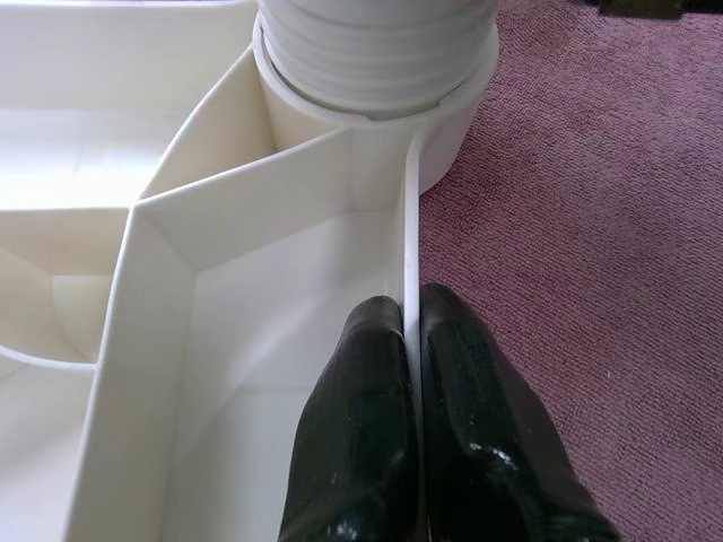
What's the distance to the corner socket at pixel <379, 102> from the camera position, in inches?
The camera is separated from the corner socket at pixel <379, 102> by 4.4 in.

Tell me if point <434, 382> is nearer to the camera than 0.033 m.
nope

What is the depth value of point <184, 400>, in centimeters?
Point <184, 400> lies at roughly 13.6 cm from the camera.

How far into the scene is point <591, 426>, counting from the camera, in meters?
The distance from the camera to point <591, 426> is 0.132 m.

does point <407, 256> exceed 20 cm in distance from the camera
nope

